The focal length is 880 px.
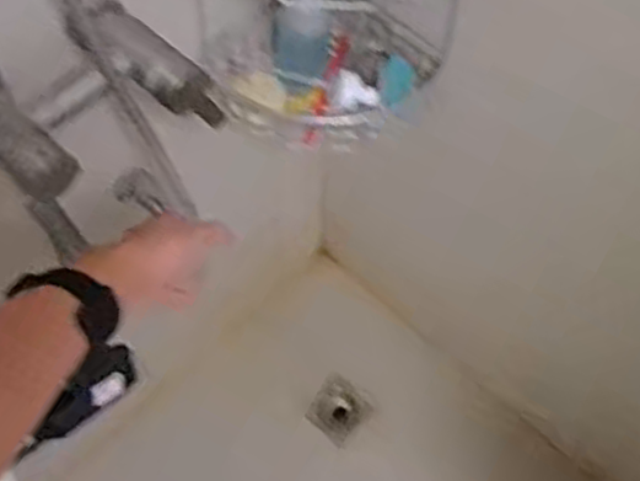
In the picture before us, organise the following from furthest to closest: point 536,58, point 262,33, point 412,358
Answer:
point 412,358
point 536,58
point 262,33

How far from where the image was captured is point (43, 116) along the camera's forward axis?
2.602 ft

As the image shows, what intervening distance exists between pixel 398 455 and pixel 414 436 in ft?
0.144

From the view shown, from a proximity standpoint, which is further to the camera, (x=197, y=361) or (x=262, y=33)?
(x=197, y=361)

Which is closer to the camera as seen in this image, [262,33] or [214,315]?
[262,33]

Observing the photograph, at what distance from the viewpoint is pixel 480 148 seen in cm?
149.3

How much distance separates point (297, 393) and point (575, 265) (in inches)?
20.72

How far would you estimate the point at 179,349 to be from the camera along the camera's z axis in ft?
4.782

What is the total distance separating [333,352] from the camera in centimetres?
155.5

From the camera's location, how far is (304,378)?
1.543 metres

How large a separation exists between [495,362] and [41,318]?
3.885 ft

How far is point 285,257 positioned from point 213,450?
0.340 meters

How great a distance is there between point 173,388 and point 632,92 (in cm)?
88.6

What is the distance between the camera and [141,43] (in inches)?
32.20

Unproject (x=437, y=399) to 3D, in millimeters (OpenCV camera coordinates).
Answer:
(210, 281, 1568)

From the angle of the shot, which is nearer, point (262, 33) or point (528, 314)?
point (262, 33)

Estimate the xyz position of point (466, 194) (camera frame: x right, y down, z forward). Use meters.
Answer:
(0.254, -0.079, 1.520)

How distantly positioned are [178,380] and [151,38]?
770 mm

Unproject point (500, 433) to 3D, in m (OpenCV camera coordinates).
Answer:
(0.315, 0.336, 1.536)

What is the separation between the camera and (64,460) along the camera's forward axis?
1429mm

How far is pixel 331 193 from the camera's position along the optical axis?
1.501 meters

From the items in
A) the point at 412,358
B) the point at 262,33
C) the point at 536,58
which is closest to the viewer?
the point at 262,33

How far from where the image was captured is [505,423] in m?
1.534
